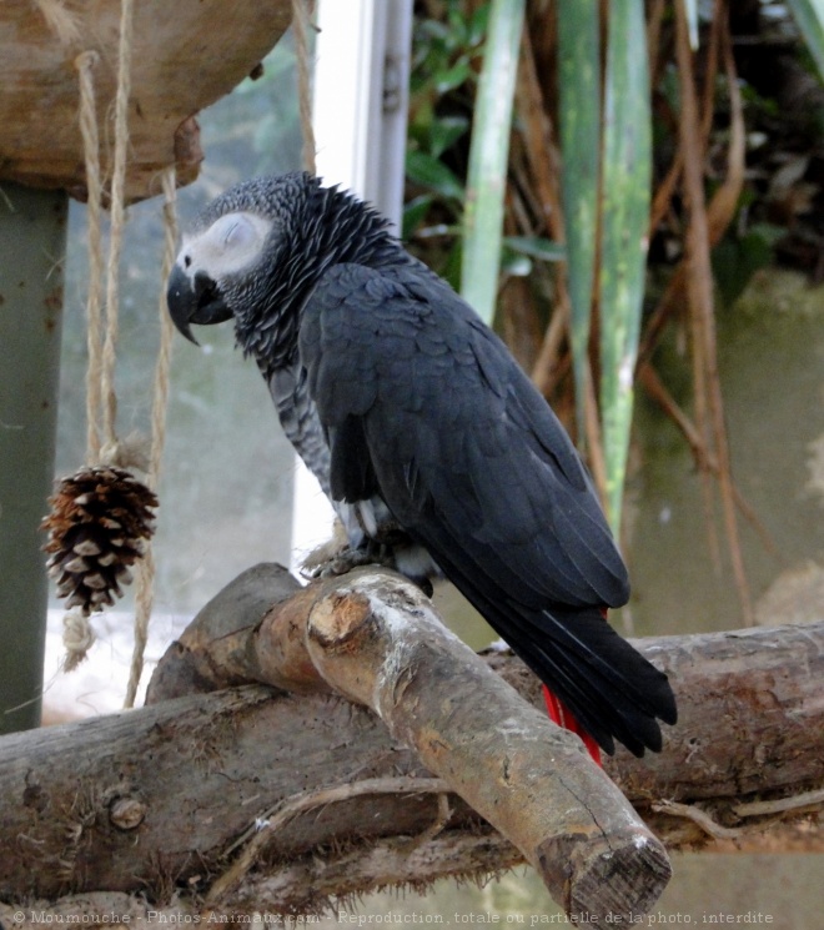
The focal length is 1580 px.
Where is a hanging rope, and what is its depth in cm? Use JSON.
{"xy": [157, 441], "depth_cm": 83.7}
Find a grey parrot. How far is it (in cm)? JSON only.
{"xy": [422, 432], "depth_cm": 84.8}
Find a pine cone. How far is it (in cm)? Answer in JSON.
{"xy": [96, 534], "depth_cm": 78.5}
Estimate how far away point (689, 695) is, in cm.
81.9
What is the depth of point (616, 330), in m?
1.171
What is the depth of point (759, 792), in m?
0.831
